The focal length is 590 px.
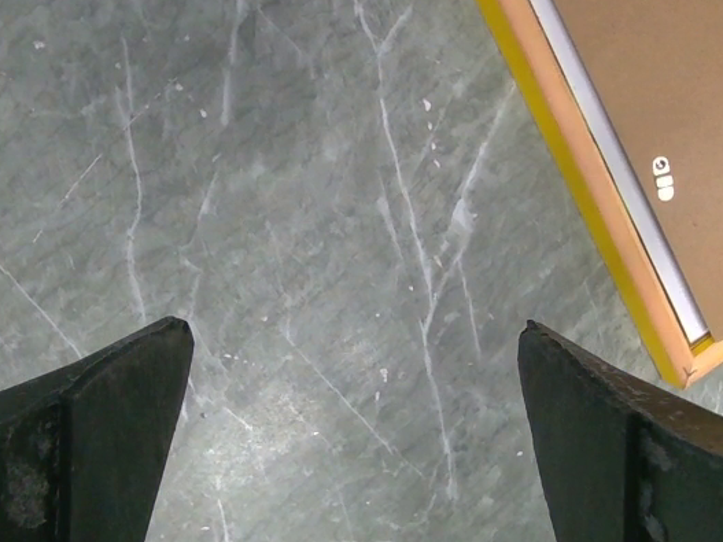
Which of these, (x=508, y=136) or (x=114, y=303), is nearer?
(x=114, y=303)

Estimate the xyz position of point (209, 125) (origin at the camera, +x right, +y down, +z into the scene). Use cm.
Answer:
(-7.2, -6.9, 28.2)

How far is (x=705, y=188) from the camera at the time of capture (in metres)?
0.31

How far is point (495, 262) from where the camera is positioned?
32.6 cm

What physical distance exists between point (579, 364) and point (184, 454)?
252 mm

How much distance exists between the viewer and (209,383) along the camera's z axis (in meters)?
0.30

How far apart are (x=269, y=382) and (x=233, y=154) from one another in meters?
0.12

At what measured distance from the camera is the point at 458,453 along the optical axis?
344 mm

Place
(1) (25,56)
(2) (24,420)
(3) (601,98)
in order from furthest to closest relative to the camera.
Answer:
1. (3) (601,98)
2. (1) (25,56)
3. (2) (24,420)

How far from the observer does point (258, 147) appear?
0.29 m

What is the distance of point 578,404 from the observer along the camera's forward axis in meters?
0.10

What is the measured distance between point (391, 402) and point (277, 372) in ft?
0.22

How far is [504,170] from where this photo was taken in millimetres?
318

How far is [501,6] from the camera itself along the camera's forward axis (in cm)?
29.0

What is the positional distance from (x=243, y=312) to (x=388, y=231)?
0.09 m

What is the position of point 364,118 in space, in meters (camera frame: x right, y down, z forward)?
(0.001, -0.077, 0.296)

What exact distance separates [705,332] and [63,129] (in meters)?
0.37

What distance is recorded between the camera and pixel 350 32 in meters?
0.29

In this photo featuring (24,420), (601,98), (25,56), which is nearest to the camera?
(24,420)

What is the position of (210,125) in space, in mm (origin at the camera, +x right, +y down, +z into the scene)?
(-72, -69, 282)

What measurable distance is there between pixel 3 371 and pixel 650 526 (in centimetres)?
29.3

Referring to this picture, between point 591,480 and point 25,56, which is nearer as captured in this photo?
point 591,480

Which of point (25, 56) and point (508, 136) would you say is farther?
point (508, 136)
